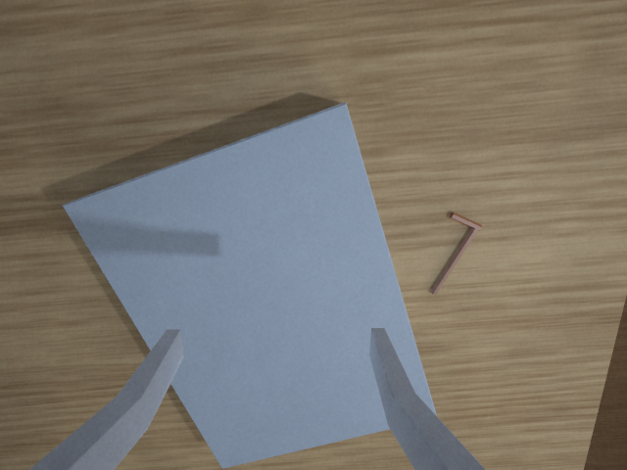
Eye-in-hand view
Straight-line distance, the box at (261, 285) to pixel (50, 76): 168 mm.
Given pixel (620, 384) and the hex key at (460, 250), the farther one from the lens is pixel (620, 384).
Relative to the camera, the box at (261, 285) sits at a depth of 208 mm.
From the camera's viewpoint, the farther of pixel (235, 26) and pixel (203, 423) is pixel (203, 423).
Between pixel (50, 76) and pixel (27, 419), the more distant from the lens is pixel (27, 419).
